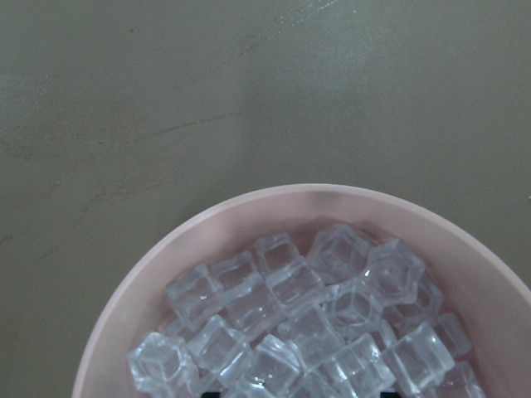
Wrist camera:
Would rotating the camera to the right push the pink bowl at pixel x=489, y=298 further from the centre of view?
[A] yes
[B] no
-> [B] no
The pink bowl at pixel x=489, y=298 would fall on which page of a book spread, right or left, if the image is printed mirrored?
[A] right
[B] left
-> [B] left
